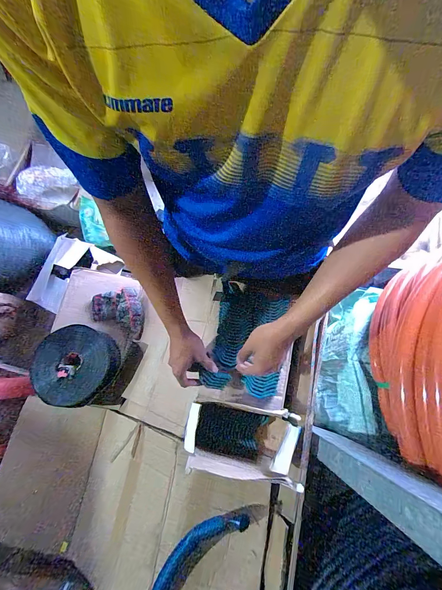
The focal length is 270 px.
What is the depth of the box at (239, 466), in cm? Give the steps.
Edges: (183, 442), (294, 452)
Real span ~ 20.9 cm
Span in pixels = sqrt((294 - 183)**2 + (452 - 442)**2) = 111 px
Depth = focal length * real span / span in pixels = 270 * 20.9 / 111 = 50.8 cm
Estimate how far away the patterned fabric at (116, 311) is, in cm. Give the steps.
Edges: (91, 314), (145, 314)
Real span ~ 17.2 cm
Span in pixels = 145 - 91 = 54 px
Depth = focal length * real span / span in pixels = 270 * 17.2 / 54 = 86.0 cm
